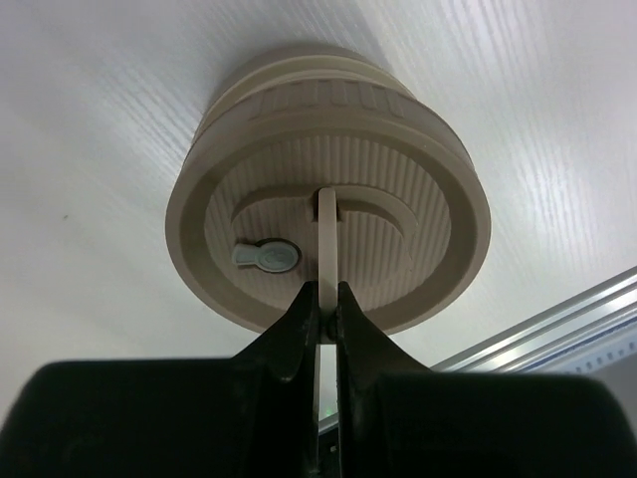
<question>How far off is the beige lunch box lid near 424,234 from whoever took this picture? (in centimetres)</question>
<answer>Depth: 13.8 cm.</answer>
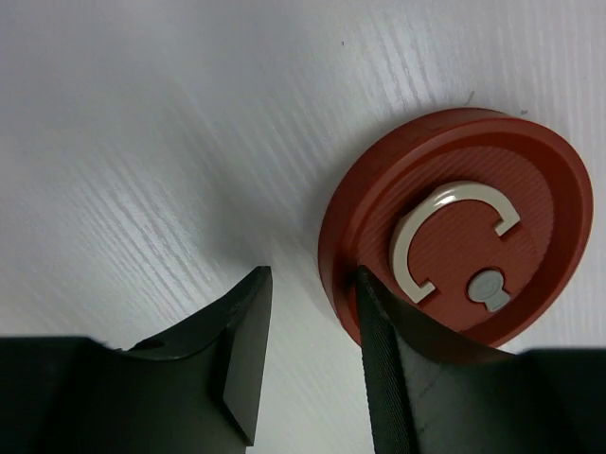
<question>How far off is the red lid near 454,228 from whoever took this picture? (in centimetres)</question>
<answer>Depth: 14.3 cm.</answer>
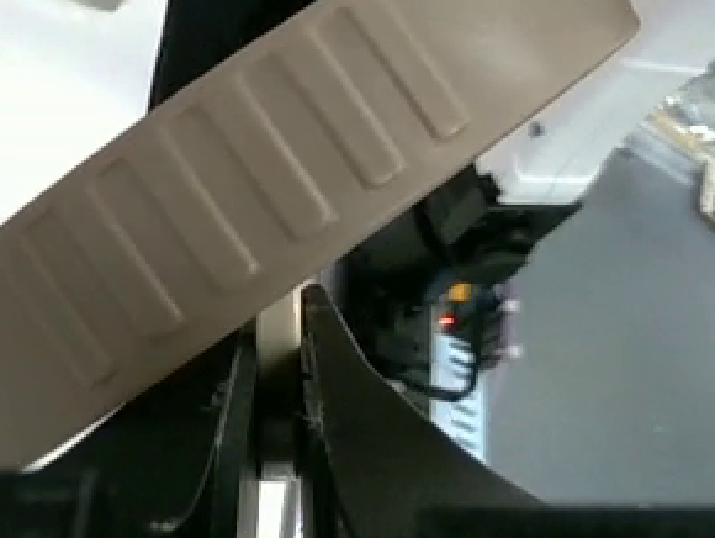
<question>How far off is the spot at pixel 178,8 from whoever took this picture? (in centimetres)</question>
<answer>Depth: 11.5 cm.</answer>
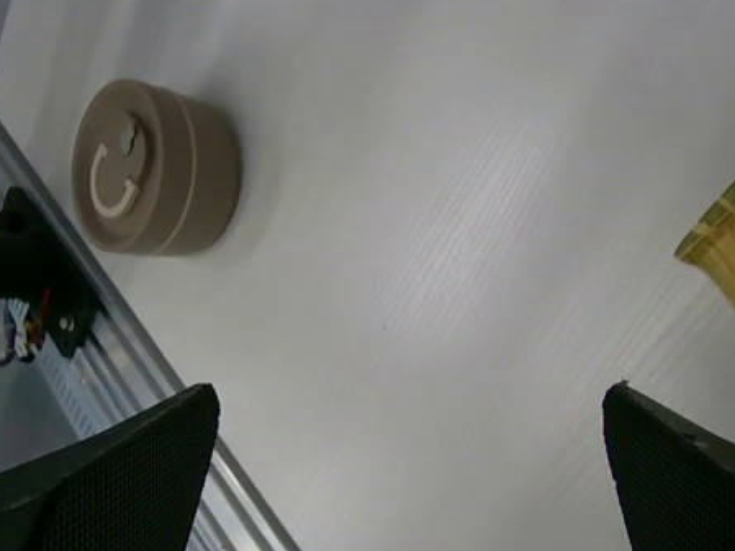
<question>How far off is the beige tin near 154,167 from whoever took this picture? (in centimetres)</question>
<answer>Depth: 42.1 cm.</answer>
